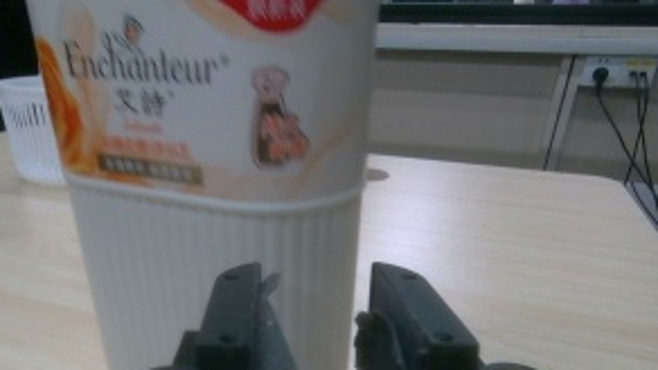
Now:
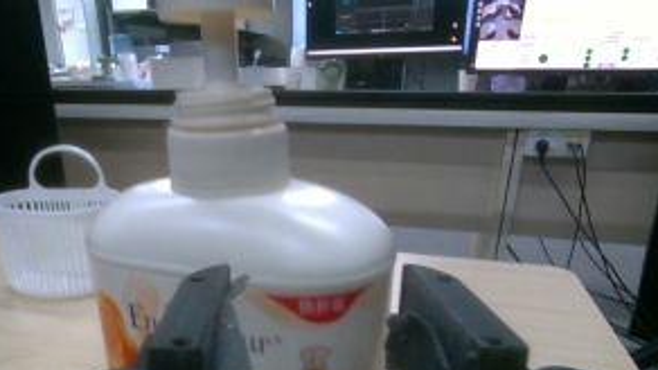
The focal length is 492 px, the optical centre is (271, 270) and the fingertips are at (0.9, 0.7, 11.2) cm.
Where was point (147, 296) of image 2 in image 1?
[81, 29]
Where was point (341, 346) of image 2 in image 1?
[302, 69]
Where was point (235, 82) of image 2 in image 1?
out of view
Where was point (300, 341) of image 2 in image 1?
[251, 59]
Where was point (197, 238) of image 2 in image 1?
out of view
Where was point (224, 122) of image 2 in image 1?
out of view
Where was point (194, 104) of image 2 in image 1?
out of view
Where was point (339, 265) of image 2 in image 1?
out of view
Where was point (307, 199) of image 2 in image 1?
out of view
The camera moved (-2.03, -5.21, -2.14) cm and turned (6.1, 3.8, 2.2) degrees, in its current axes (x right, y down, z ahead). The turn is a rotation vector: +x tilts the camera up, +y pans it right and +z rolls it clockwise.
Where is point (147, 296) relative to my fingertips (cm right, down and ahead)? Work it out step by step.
Same point in image 1: (81, 29)
Lens distortion: small
Without the rotation = (81, 29) rotated by (-6.1, -3.8, -2.2) degrees = (44, 93)
Parallax in y = 93 - 296 = -203 px
Pixels from centre = 93 - 270 = -177 px
Depth = (focal length * move down - pixels from centre * move ahead) / parallax = (492 * (-5.21) - (-177) * (-2.14)) / (-203) = (-2563.32 - 378.78) / (-203) = -2942.1 / (-203) = 14.5 cm
Right of the camera = (x - centre x) * depth / focal length = (147 - 271) * 14.5 / 492 = -3.7 cm
Down from the camera = (y - centre y) * depth / focal length = (296 - 270) * 14.5 / 492 = 0.8 cm
From the fingertips = (right, down, depth) - fingertips = (-3.7, 0.8, 14.5) - (0.9, 0.7, 11.2) = (-4.6, 0.1, 3.3) cm
Would closing now pinch that exact spot? no
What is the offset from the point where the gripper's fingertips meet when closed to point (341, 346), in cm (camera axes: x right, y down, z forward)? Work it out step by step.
Same point in image 1: (302, 69)
Lens distortion: small
Without the rotation = (302, 69) rotated by (-6.1, -3.8, -2.2) degrees = (262, 128)
Parallax in y = 128 - 346 = -218 px
Pixels from centre = 128 - 270 = -142 px
Depth = (focal length * move down - pixels from centre * move ahead) / parallax = (492 * (-5.21) - (-142) * (-2.14)) / (-218) = (-2563.32 - 303.88) / (-218) = -2867.2 / (-218) = 13.2 cm
Right of the camera = (x - centre x) * depth / focal length = (341 - 271) * 13.2 / 492 = 1.9 cm
Down from the camera = (y - centre y) * depth / focal length = (346 - 270) * 13.2 / 492 = 2.0 cm
From the fingertips = (right, down, depth) - fingertips = (1.9, 2.0, 13.2) - (0.9, 0.7, 11.2) = (1.0, 1.3, 2.0) cm
Would closing now pinch that exact spot? no
